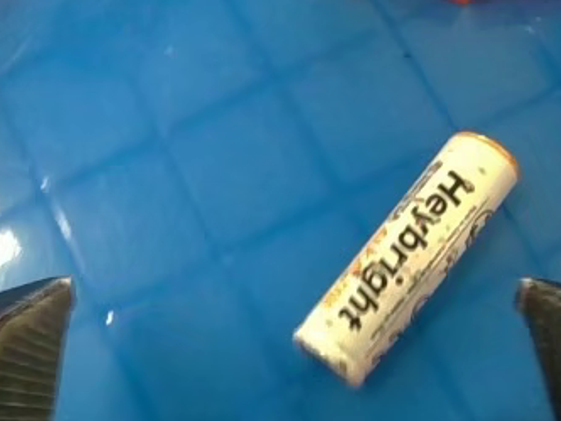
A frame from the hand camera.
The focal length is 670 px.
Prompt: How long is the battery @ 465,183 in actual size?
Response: 2.0 inches

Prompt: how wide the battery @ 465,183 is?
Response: 0.6 inches

